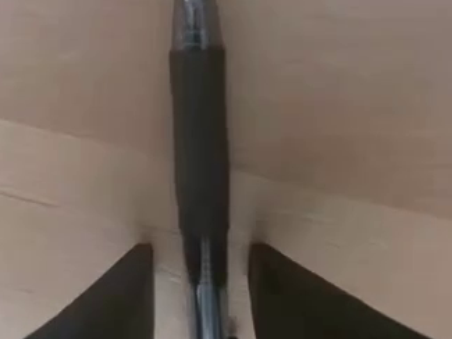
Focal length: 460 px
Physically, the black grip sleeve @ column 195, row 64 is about 3.7 cm in length.
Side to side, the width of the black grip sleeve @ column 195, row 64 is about 1.0 cm.
